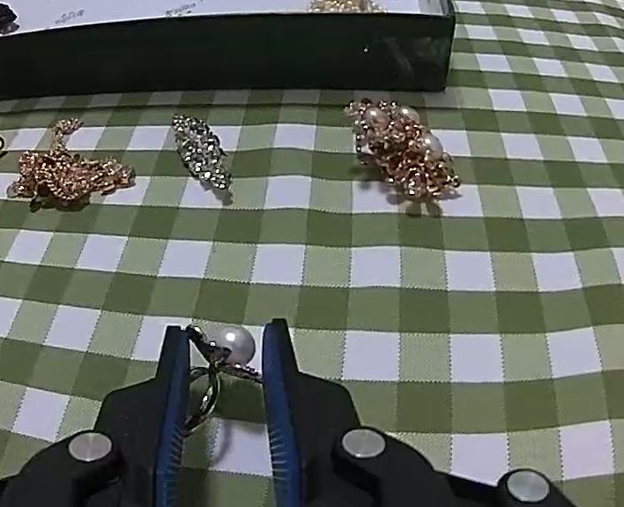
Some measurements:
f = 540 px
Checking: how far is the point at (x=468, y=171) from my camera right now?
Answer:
18.2 centimetres
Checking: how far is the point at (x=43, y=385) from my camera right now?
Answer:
13.4 centimetres
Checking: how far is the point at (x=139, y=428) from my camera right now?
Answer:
8.4 centimetres
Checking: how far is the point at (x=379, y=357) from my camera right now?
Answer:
14.0 centimetres
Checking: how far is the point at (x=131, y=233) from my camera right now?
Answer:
16.9 centimetres
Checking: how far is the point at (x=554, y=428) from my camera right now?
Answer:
12.4 centimetres
